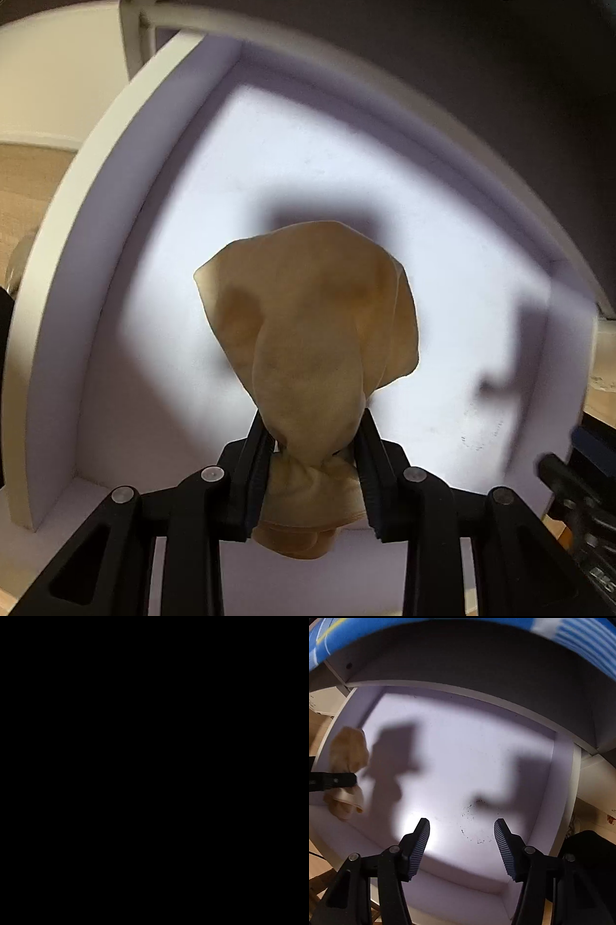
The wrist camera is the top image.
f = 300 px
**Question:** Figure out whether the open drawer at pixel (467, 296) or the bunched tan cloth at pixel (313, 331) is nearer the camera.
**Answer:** bunched tan cloth

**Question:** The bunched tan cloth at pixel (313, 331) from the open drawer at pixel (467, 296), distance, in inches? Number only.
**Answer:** 7.9

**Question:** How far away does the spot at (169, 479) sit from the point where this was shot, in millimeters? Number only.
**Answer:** 156

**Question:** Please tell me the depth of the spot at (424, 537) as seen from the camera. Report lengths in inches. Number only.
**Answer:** 1.8

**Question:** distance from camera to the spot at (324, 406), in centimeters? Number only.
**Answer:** 8.4

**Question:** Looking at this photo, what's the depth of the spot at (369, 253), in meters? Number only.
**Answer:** 0.091

